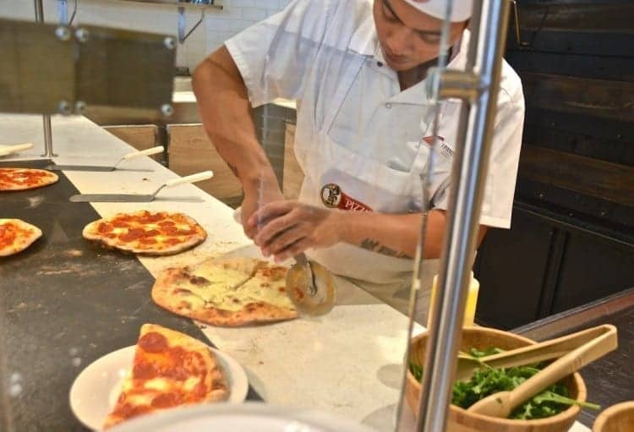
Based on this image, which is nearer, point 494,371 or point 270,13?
point 494,371

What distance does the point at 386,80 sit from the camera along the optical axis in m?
0.94

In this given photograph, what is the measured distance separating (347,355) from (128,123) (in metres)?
0.49

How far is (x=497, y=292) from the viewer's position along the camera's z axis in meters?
2.58

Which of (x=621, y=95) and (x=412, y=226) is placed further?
(x=621, y=95)

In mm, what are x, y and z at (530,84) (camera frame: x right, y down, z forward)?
(874, -540, 2408)

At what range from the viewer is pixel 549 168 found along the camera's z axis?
2361mm

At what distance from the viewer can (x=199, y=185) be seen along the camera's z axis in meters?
1.49

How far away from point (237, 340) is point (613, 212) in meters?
1.73

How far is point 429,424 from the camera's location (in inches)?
16.3

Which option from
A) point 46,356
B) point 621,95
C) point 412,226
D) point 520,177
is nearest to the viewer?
point 412,226

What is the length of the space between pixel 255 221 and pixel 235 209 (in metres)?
0.31

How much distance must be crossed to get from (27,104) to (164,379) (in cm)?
41

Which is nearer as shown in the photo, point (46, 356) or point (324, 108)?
point (46, 356)

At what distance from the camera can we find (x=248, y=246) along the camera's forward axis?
3.81 ft

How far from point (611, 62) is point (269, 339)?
182 centimetres

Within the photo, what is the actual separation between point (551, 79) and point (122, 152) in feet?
5.60

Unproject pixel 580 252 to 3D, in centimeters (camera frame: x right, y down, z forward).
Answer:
(100, 14, 222)

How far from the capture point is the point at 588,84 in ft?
7.15

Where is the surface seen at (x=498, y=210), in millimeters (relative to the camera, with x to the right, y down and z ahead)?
(372, -10, 1207)

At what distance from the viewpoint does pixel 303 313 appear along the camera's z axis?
0.99 metres

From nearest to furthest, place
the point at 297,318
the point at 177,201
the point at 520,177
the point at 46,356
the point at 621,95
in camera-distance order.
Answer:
1. the point at 46,356
2. the point at 297,318
3. the point at 177,201
4. the point at 621,95
5. the point at 520,177

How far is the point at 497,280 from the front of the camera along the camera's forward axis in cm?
257
